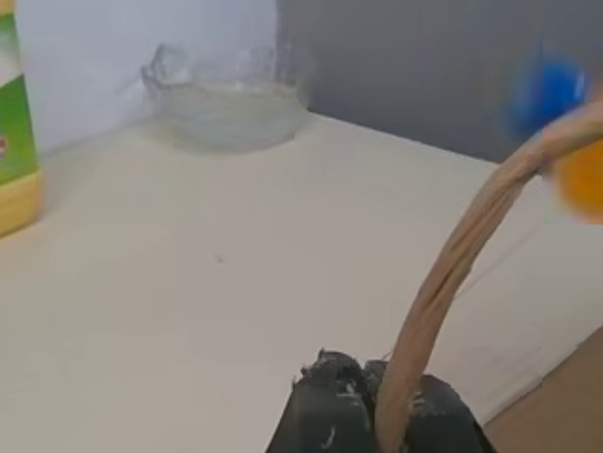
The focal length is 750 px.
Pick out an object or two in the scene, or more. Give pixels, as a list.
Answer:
- twisted cord handle (527, 164)

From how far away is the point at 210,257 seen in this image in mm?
528

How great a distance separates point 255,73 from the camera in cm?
81.7

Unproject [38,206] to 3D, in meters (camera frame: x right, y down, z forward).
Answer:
(-0.201, -0.015, 0.577)

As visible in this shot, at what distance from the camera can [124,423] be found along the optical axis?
0.367 metres

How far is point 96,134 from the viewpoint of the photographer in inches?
29.09

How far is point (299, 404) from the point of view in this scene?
0.246 feet

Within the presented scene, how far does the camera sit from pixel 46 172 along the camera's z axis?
0.658 metres

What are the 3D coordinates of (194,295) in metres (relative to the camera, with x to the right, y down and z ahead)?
(-0.069, 0.045, 0.479)

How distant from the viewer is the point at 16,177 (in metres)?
0.547

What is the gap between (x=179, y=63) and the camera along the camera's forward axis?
0.788 metres
